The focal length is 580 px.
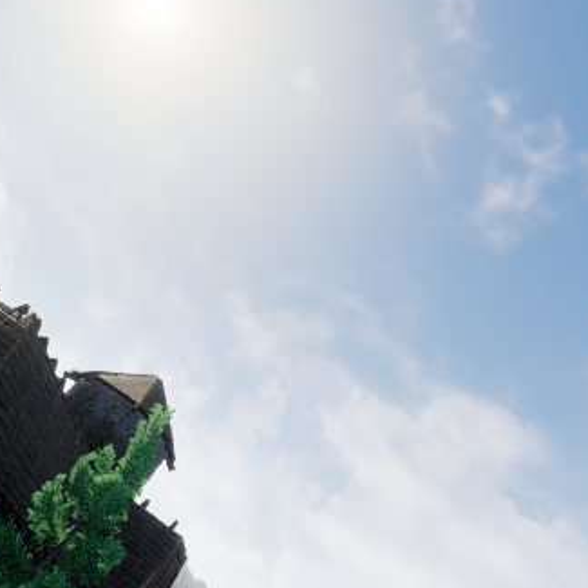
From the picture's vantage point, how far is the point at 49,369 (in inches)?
766

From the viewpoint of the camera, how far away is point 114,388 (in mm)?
27771

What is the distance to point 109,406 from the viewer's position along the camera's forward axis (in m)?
27.6

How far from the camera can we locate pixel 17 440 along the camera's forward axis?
17507mm

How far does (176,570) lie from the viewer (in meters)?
28.3

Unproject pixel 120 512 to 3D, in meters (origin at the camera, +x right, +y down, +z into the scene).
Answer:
(-4.18, 5.11, 16.41)

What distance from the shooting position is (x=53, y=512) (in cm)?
1593

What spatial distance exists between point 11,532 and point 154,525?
11.8 meters

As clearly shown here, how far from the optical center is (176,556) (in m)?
27.0

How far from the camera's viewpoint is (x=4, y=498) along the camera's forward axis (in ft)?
56.2

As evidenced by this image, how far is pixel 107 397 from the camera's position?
2776cm

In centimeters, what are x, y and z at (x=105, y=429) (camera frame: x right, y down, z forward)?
(-773, 518, 2711)

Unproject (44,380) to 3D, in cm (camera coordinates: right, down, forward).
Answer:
(-734, 221, 1911)
